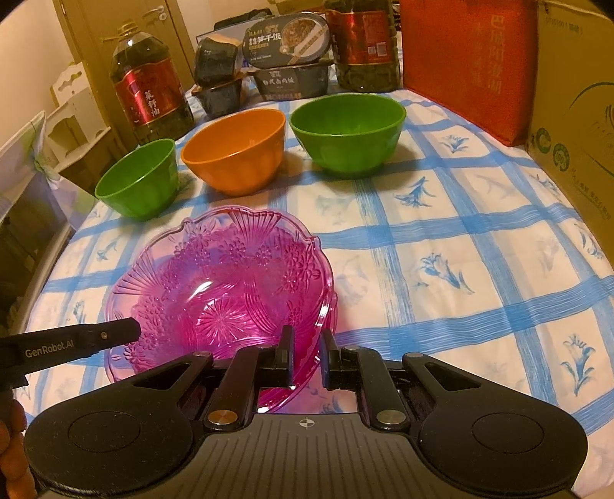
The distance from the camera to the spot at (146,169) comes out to 42 centimeters.
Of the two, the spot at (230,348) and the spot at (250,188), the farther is the spot at (250,188).
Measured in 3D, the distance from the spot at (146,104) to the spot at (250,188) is 41 centimeters.
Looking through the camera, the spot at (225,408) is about 6 centimeters away.
